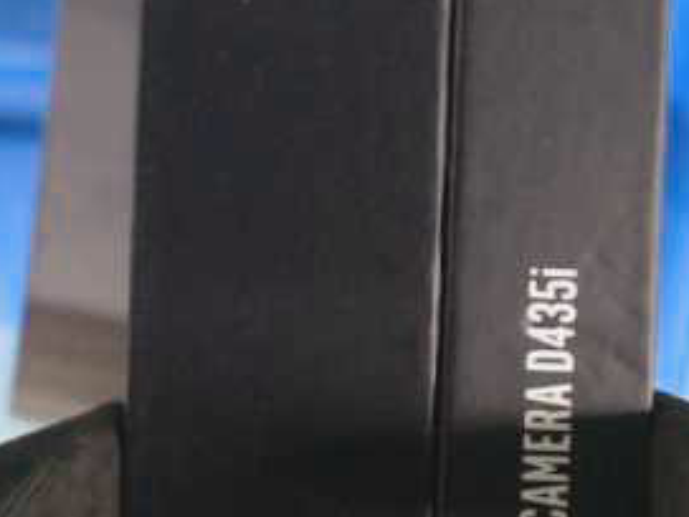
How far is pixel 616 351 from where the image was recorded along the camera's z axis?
141mm

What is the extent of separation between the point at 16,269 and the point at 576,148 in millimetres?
364

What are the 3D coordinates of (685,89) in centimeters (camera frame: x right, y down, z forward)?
(9.0, -4.5, 43.9)

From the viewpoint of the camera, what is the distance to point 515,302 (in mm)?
141

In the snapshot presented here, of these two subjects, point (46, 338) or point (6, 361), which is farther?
point (6, 361)

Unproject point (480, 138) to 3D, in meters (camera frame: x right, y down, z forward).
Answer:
(0.011, -0.010, 0.140)

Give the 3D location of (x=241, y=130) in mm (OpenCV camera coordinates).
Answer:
(-9, -11, 141)

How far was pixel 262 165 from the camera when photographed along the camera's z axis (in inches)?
5.57

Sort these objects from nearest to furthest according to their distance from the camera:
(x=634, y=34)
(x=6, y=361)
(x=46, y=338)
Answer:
(x=634, y=34) < (x=46, y=338) < (x=6, y=361)

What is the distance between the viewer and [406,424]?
0.459 ft

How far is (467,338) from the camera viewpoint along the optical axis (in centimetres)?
14.1

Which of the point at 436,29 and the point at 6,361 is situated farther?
the point at 6,361

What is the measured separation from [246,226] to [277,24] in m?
0.017

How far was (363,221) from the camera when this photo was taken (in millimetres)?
141

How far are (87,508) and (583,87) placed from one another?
55 millimetres

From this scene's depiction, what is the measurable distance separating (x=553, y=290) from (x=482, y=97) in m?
0.017

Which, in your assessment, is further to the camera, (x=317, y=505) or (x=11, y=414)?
(x=11, y=414)

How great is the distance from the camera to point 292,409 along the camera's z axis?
0.459ft

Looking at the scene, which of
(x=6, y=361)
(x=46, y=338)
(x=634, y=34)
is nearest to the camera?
(x=634, y=34)

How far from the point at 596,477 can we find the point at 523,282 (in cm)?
1.8

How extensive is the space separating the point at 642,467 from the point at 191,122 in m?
0.049

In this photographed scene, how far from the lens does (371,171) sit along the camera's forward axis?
0.463 ft

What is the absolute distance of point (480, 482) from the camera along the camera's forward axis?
0.458 feet
